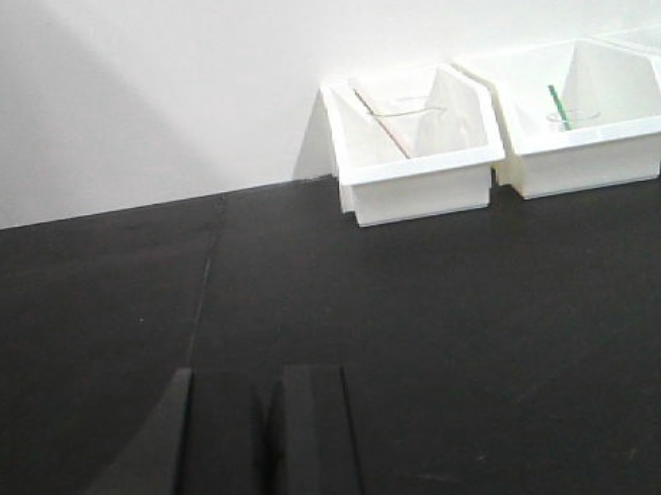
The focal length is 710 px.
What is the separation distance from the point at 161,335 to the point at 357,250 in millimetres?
199

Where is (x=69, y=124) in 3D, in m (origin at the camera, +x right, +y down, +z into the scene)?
(-0.321, -0.153, 0.848)

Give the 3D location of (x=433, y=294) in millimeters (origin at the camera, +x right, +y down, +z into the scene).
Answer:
(78, 36, 554)

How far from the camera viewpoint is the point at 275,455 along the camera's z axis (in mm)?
94

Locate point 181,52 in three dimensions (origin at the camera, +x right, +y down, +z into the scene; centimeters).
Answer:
(-17.7, -23.3, 83.0)

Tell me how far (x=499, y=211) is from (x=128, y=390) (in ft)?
1.270

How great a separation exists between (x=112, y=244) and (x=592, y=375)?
524 millimetres

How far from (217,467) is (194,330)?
1.566 ft

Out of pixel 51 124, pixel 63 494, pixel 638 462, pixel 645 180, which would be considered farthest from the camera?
pixel 51 124

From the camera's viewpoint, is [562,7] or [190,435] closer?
[190,435]

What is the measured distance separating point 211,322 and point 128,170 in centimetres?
38.1

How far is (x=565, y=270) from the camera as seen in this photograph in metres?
0.561

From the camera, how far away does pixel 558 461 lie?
0.371 meters

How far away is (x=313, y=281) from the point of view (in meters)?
0.608

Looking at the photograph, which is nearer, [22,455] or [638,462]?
[638,462]

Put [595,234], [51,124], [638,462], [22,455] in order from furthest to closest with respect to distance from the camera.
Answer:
[51,124], [595,234], [22,455], [638,462]

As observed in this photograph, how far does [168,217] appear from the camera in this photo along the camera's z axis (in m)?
0.828

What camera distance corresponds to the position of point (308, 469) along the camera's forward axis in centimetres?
8.9

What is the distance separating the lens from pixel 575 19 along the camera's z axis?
0.858 m

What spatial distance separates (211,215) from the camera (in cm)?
80.9

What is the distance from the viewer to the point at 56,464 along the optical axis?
1.383ft

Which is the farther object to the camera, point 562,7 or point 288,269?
point 562,7

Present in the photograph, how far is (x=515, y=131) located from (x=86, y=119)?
0.503m
